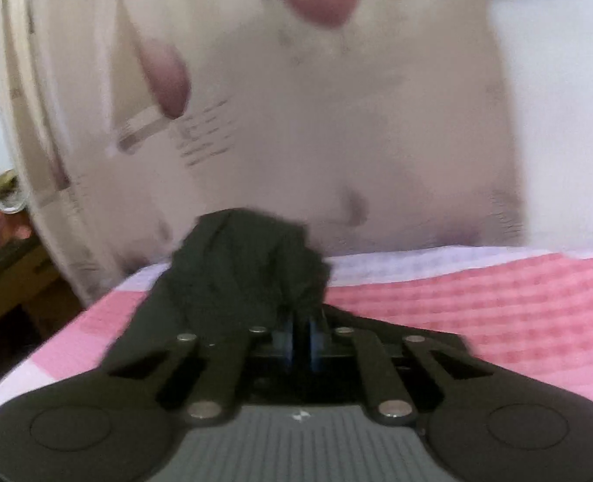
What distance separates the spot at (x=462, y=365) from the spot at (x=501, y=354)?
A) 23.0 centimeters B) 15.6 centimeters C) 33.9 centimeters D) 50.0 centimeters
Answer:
A) 23.0 centimeters
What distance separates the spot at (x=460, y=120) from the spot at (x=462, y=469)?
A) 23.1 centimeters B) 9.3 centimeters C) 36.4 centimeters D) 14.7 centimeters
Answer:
C) 36.4 centimeters
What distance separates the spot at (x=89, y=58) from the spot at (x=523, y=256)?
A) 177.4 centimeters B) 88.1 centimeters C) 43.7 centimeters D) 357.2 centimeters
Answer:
B) 88.1 centimeters
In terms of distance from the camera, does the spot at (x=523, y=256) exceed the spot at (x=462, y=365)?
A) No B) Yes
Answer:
B) Yes
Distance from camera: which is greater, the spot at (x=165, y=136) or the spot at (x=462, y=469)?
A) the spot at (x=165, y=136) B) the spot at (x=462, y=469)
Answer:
A) the spot at (x=165, y=136)
